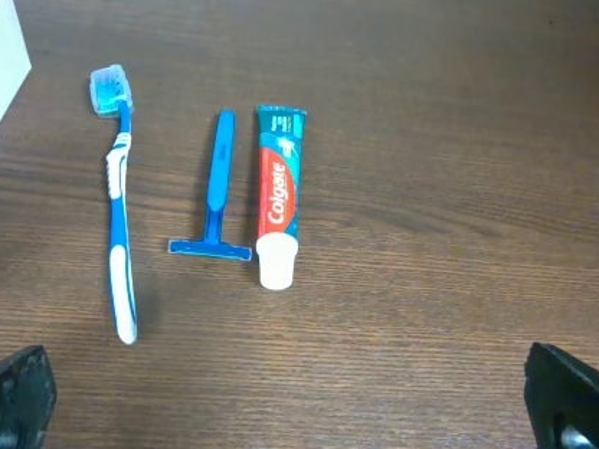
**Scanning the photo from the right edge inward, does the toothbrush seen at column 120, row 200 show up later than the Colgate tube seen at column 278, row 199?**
yes

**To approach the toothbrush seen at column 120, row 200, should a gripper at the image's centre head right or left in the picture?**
left

